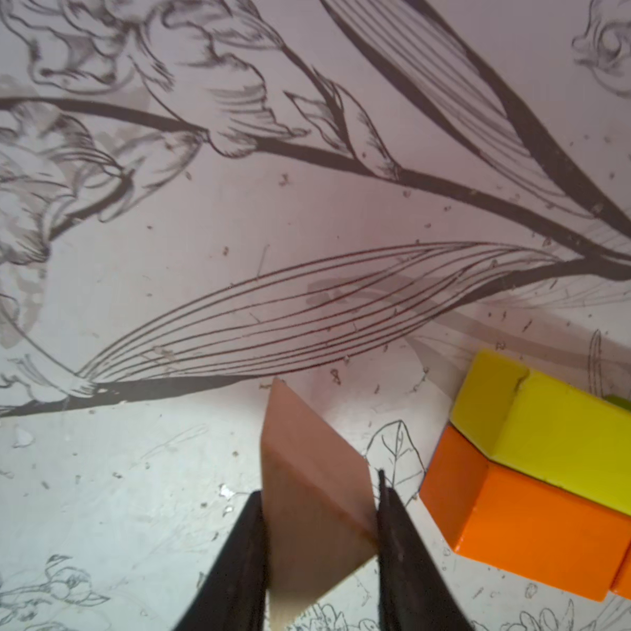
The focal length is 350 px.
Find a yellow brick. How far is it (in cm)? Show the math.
Position in the image: (535, 424)
Endpoints: (540, 479), (579, 390)
Size in pixels = √((579 − 540)² + (479 − 390)²) = 97 px
Physical size ≈ 2.9 cm
Distance from the camera = focal length × physical size / size in pixels = 350 × 2.9 / 97 = 10.5 cm
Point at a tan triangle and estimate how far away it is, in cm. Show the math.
Position in the image: (317, 485)
Endpoints: (262, 506), (373, 499)
Size in pixels = √((373 − 262)² + (506 − 499)²) = 111 px
Physical size ≈ 2.9 cm
Distance from the camera = focal length × physical size / size in pixels = 350 × 2.9 / 111 = 9.1 cm
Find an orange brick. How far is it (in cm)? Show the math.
Position in the image: (510, 522)
Endpoints: (497, 567), (540, 481)
Size in pixels = √((540 − 497)² + (567 − 481)²) = 96 px
Physical size ≈ 3.0 cm
Distance from the camera = focal length × physical size / size in pixels = 350 × 3.0 / 96 = 10.9 cm
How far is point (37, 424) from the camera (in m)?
0.12
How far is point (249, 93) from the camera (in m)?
0.12
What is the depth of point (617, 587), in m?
0.12
